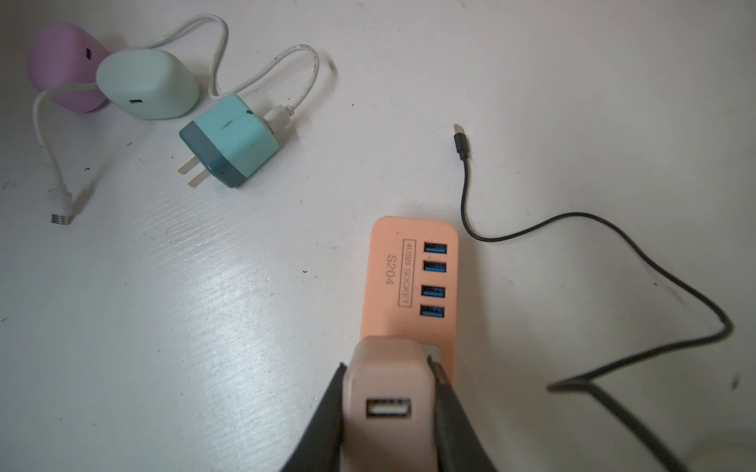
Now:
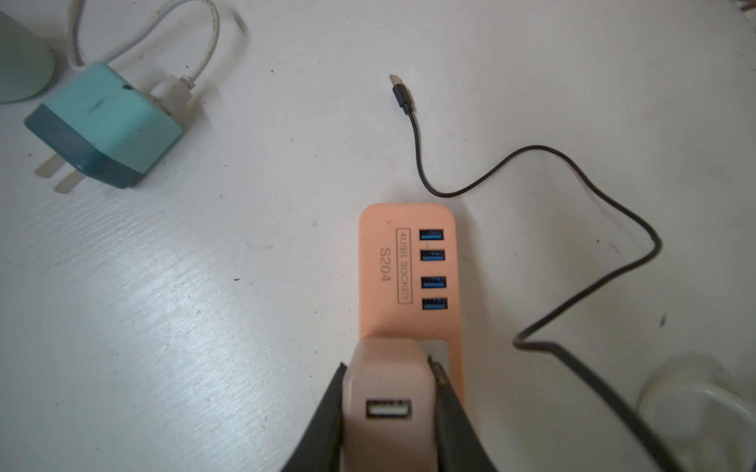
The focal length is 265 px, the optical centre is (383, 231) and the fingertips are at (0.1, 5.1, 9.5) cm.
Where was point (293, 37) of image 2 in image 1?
[373, 80]
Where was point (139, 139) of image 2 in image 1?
[251, 150]
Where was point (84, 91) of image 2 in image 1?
[220, 113]
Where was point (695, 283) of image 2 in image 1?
out of view
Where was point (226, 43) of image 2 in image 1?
[320, 82]
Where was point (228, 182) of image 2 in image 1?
[308, 191]
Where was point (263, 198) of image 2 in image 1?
[333, 207]
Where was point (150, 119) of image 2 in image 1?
[261, 136]
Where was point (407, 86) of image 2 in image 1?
[467, 136]
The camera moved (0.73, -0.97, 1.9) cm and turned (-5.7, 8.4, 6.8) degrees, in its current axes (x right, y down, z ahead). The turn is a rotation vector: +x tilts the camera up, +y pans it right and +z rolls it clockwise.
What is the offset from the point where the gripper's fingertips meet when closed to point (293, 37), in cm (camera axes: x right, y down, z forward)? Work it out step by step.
In image 1: (373, 80)
Lens distortion: small, but non-square pixels can throw off triangulation
Depth by eye: about 17.3 cm
Right of the camera: about -6.0 cm
Down from the camera: about -11.8 cm
Offset = (right, down, depth) - fingertips = (-6.0, -11.8, 17.3) - (0.1, 5.1, 9.5) = (-6.1, -16.9, 7.8) cm
Would closing now pinch that exact spot? no
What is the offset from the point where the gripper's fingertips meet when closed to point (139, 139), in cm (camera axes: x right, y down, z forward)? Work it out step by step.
In image 1: (251, 150)
Lens distortion: small
With the camera's turn undone = (251, 150) rotated by (5.7, -8.4, -6.8) degrees = (180, 132)
Parallax in x = 180 - 139 = 41 px
Pixels from centre = 180 - 383 = -203 px
Depth = (focal length * move right - pixels from centre * move ahead) / parallax = (265 * 0.73 - (-203) * 1.9) / 41 = (193.45 - (-385.7)) / 41 = 579.15 / 41 = 14.1 cm
Right of the camera: about -13.1 cm
Down from the camera: about -4.6 cm
Offset = (right, down, depth) - fingertips = (-13.1, -4.6, 14.1) - (0.1, 5.1, 9.5) = (-13.2, -9.7, 4.6) cm
Would closing now pinch that exact spot? no
